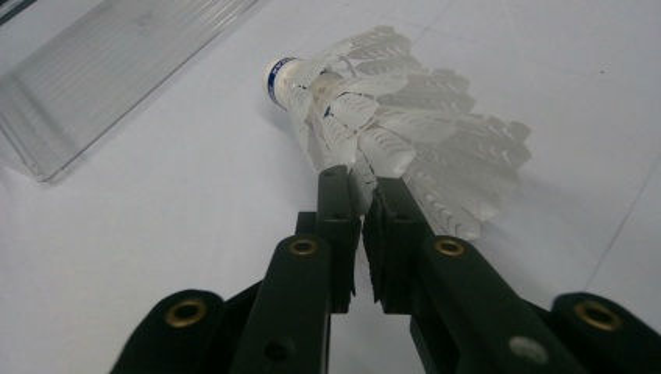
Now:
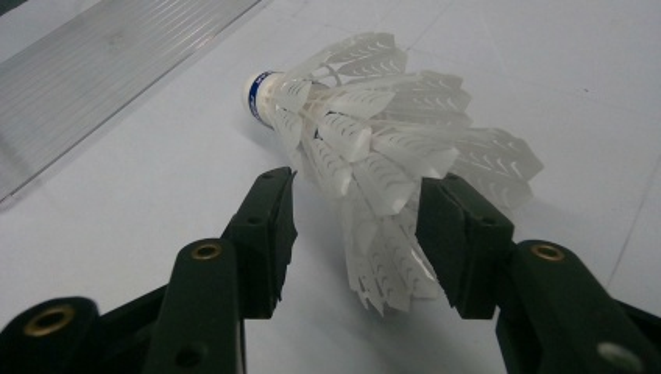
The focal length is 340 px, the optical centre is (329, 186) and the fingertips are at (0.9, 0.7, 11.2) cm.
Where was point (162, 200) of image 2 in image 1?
[195, 175]
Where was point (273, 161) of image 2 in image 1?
[288, 141]
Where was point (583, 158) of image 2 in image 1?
[589, 141]
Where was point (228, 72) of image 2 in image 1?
[251, 53]
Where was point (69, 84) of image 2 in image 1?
[105, 66]
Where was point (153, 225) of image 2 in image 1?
[187, 198]
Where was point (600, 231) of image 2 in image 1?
[599, 211]
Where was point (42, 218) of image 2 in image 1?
[90, 190]
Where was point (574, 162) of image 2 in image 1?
[579, 145]
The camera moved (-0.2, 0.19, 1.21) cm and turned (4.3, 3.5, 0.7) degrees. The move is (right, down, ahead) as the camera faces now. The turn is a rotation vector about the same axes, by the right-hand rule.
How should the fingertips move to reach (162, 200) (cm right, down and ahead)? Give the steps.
In image 1: (195, 175)
Lens distortion: small
Corrected for the turn = (195, 175) rotated by (-4.3, -3.5, -0.7) degrees = (170, 202)
Disparity in x = 170 - 162 = 8 px, too small to triangulate
Depth: about 16.2 cm
Right of the camera = (x - centre x) * depth / focal length = (162 - 329) * 16.2 / 340 = -8.0 cm
Down from the camera = (y - centre y) * depth / focal length = (200 - 186) * 16.2 / 340 = 0.7 cm
Offset = (right, down, depth) - fingertips = (-8.0, 0.7, 16.2) - (0.9, 0.7, 11.2) = (-8.9, 0.0, 5.0) cm
Would closing now pinch that exact spot? no
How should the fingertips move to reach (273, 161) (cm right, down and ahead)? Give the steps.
In image 1: (288, 141)
Lens distortion: small
Corrected for the turn = (288, 141) rotated by (-4.3, -3.5, -0.7) degrees = (267, 167)
Disparity in x = 267 - 273 = -6 px, too small to triangulate
Depth: about 16.3 cm
Right of the camera = (x - centre x) * depth / focal length = (273 - 329) * 16.3 / 340 = -2.7 cm
Down from the camera = (y - centre y) * depth / focal length = (161 - 186) * 16.3 / 340 = -1.2 cm
Offset = (right, down, depth) - fingertips = (-2.7, -1.2, 16.3) - (0.9, 0.7, 11.2) = (-3.6, -1.9, 5.1) cm
Would closing now pinch that exact spot? no
